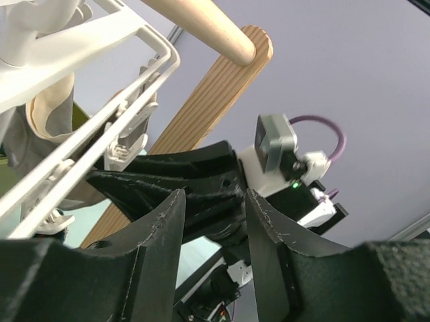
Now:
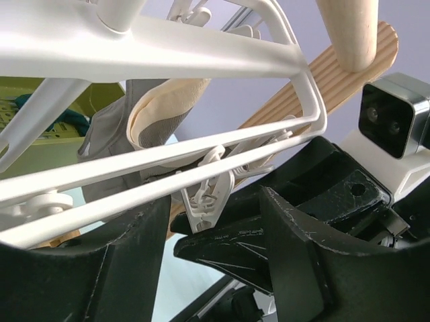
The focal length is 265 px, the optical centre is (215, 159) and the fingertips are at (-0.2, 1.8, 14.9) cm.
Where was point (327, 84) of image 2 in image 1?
[227, 79]
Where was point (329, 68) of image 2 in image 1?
[227, 65]
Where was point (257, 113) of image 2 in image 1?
[183, 106]
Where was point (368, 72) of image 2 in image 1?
[254, 65]
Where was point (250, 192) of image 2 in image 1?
[160, 159]
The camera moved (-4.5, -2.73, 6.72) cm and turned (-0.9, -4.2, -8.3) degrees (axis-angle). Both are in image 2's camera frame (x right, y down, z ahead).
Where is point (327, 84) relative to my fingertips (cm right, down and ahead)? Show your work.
Same point in image 1: (227, 79)
Lens distortion: small
Corrected for the turn = (227, 79) rotated by (0.9, 4.2, 8.3) degrees = (259, 78)
Parallax in x = 259 - 327 = -68 px
Pixels from centre = 259 - 215 = 44 px
Depth = (focal length * move right - pixels from centre * move ahead) / parallax = (265 * (-4.5) - 44 * 6.72) / (-68) = (-1192.5 - 295.68) / (-68) = -1488.18 / (-68) = 21.9 cm
Right of the camera = (x - centre x) * depth / focal length = (327 - 215) * 21.9 / 265 = 9.3 cm
Down from the camera = (y - centre y) * depth / focal length = (84 - 159) * 21.9 / 265 = -6.2 cm
From the fingertips = (right, down, depth) - fingertips = (9.3, -6.2, 21.9) - (-0.2, 1.8, 14.9) = (9.5, -8.0, 7.0) cm
Between the fingers? no
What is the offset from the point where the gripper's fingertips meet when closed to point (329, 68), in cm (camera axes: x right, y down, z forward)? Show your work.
Same point in image 1: (227, 65)
Lens distortion: small
Corrected for the turn = (227, 65) rotated by (0.9, 4.2, 8.3) degrees = (261, 64)
Parallax in x = 261 - 329 = -68 px
Pixels from centre = 261 - 215 = 46 px
Depth = (focal length * move right - pixels from centre * move ahead) / parallax = (265 * (-4.5) - 46 * 6.72) / (-68) = (-1192.5 - 309.12) / (-68) = -1501.62 / (-68) = 22.1 cm
Right of the camera = (x - centre x) * depth / focal length = (329 - 215) * 22.1 / 265 = 9.5 cm
Down from the camera = (y - centre y) * depth / focal length = (68 - 159) * 22.1 / 265 = -7.6 cm
From the fingertips = (right, down, depth) - fingertips = (9.5, -7.6, 22.1) - (-0.2, 1.8, 14.9) = (9.7, -9.4, 7.2) cm
Between the fingers? no
